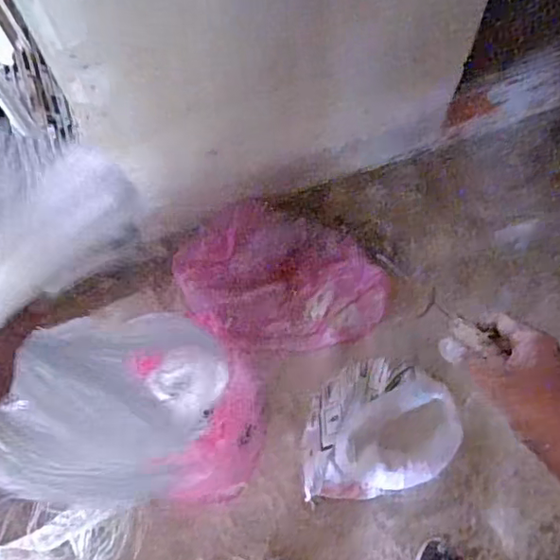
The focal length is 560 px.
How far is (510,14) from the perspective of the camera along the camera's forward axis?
4.607ft

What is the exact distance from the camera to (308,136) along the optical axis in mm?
1548

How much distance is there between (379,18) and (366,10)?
0.041 metres

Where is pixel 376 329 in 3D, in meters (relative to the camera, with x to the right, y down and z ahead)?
(0.270, 0.138, 1.570)

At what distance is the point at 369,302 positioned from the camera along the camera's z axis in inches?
64.53

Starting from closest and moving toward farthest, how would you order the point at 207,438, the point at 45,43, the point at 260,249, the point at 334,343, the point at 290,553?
the point at 45,43
the point at 207,438
the point at 290,553
the point at 334,343
the point at 260,249

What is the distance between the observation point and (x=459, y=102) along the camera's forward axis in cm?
152.6

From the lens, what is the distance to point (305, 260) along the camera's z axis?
1.657m

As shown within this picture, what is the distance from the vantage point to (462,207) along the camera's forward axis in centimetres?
163.5

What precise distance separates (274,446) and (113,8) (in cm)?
102.9

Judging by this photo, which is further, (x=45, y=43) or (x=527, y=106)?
(x=527, y=106)

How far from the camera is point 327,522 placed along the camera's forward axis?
52.77 inches

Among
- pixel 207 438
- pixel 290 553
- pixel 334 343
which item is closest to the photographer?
pixel 207 438

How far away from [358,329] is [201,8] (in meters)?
0.887

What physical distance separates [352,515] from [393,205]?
85.3 centimetres

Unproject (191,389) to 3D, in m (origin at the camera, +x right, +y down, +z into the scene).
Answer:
(-0.178, 0.220, 1.136)

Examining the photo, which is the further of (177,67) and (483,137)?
(483,137)

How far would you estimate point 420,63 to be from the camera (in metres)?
1.451

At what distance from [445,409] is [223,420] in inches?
21.30

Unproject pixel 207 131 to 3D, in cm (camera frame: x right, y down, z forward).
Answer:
(-18.0, -37.0, 140.1)

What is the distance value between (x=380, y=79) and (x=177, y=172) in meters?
0.586

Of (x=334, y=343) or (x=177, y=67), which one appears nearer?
(x=177, y=67)

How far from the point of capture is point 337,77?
1464 mm
